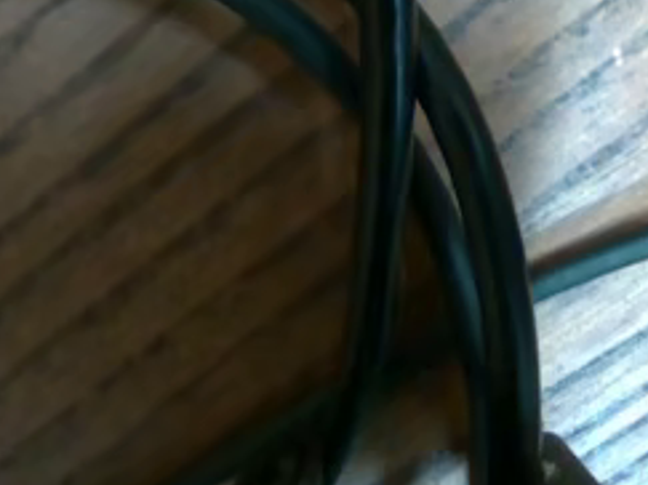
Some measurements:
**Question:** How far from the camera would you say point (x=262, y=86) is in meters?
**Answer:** around 0.095 m

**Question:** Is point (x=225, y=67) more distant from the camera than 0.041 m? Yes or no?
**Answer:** yes

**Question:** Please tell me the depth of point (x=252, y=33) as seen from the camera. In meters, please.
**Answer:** around 0.094 m

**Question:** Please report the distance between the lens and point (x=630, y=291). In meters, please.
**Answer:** around 0.101 m

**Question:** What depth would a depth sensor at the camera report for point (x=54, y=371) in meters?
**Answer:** around 0.104 m

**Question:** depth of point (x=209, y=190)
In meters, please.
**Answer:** around 0.098 m

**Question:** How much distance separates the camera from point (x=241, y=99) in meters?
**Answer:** around 0.096 m

